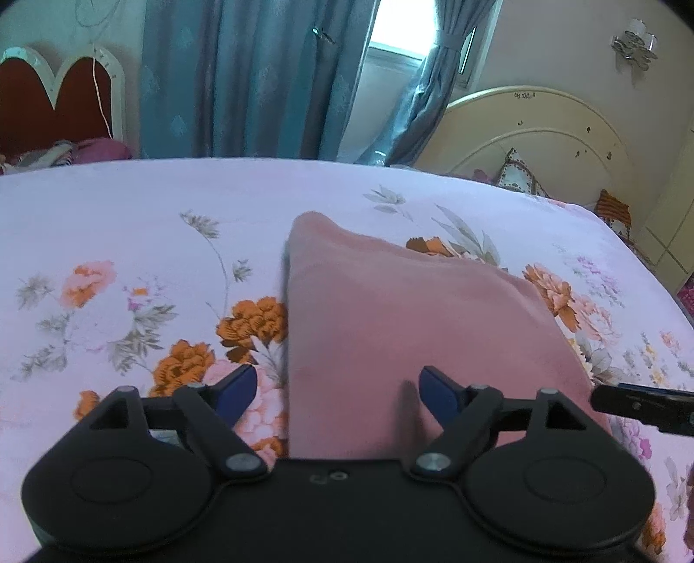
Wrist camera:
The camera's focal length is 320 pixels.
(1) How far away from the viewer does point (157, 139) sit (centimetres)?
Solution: about 103.5 centimeters
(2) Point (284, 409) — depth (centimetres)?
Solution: about 18.4 centimeters
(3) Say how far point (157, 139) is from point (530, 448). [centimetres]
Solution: about 140.2 centimeters
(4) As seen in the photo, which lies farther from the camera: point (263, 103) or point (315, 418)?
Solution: point (263, 103)
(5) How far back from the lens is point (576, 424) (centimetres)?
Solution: about 6.7 centimeters
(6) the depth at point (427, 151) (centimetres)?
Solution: about 125.6 centimeters
